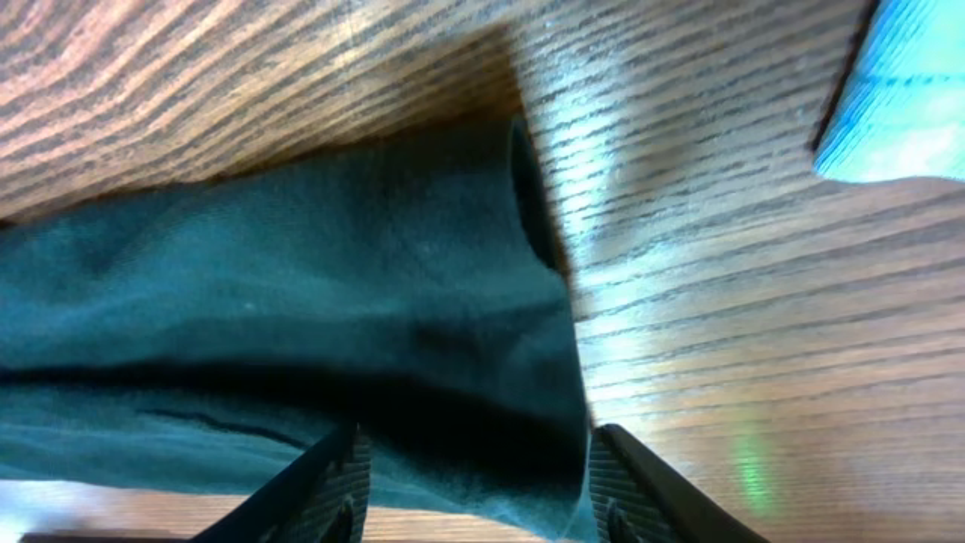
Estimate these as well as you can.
> Compared with the jaws, is the cloth at pixel (896, 128) on the left or the right? Tell me briefly.
Easy: right.
> Measure how far the cloth at pixel (896, 128) sits above or below the gripper's centerline in the wrist view. [metres] Tell me briefly.
0.060m up in the wrist view.
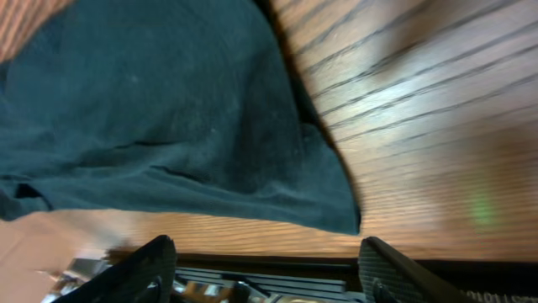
> Compared with the jaws, is the black garment at pixel (157, 119) on the left or the right? Tell me briefly.
Easy: left.
> Measure how far the black garment at pixel (157, 119) sits above or below the gripper's centerline in the wrist view. [metres] Tell me briefly.
0.022m up in the wrist view.
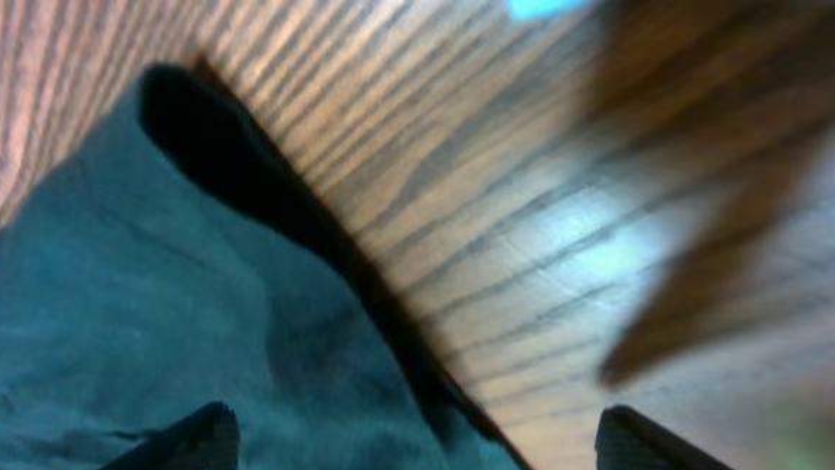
> Compared with the jaws, is the dark cloth at pixel (150, 307) on the left or the right? Tell me briefly.
Easy: left.
> Measure how far the dark cloth at pixel (150, 307) sits above or below the gripper's centerline in the wrist view. [metres] Tell me briefly.
0.012m up in the wrist view.
